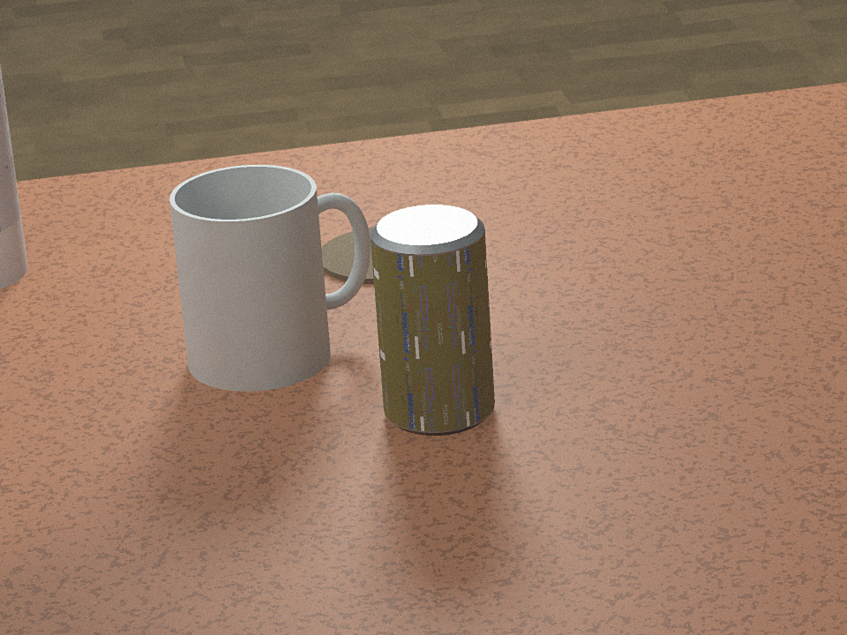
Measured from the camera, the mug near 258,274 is 158 cm away.
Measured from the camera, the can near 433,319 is 150 cm away.
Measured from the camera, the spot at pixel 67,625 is 137 cm away.
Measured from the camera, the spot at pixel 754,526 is 142 cm away.
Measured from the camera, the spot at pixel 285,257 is 158 cm away.
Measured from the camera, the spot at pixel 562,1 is 426 cm away.
